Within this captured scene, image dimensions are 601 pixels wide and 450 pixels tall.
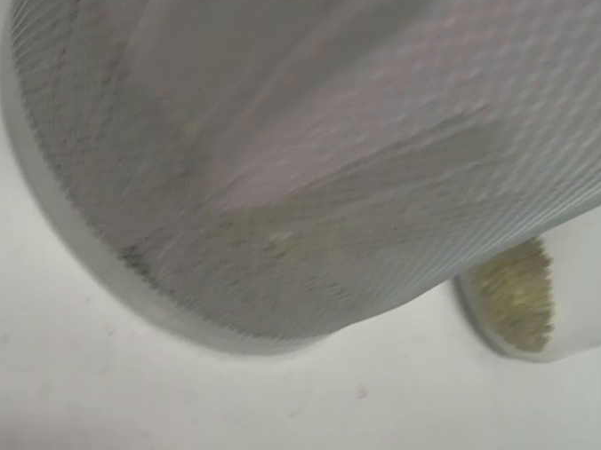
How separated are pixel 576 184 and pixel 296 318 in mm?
89

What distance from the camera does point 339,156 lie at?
15.8cm

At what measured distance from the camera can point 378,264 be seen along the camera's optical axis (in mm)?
187

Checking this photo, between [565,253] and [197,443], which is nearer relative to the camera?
[197,443]

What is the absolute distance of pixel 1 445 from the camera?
0.165m

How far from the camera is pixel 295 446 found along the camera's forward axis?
0.803 feet

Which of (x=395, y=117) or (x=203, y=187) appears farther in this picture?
(x=203, y=187)

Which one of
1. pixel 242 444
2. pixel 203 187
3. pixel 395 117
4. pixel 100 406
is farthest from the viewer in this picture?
pixel 242 444

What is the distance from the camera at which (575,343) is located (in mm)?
337

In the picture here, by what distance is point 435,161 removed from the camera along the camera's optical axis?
15.7cm

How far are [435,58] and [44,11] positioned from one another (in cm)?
11.6

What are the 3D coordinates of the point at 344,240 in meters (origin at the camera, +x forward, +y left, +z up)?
(0.177, -0.011, -0.005)

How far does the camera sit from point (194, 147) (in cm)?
16.7

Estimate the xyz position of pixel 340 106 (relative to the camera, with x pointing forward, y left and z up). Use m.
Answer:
(0.150, -0.007, 0.023)

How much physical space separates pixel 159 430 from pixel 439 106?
0.432 feet

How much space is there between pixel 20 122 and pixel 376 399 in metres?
0.192

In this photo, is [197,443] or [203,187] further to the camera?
[197,443]

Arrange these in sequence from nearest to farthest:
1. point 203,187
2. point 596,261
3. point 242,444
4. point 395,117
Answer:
1. point 395,117
2. point 203,187
3. point 242,444
4. point 596,261

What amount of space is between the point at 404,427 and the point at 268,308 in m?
0.119

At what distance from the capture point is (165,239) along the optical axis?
0.624 feet

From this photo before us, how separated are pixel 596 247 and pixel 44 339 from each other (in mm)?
233

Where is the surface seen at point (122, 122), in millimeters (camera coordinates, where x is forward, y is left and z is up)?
(175, 51, 28)

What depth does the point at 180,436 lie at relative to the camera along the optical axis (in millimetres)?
210
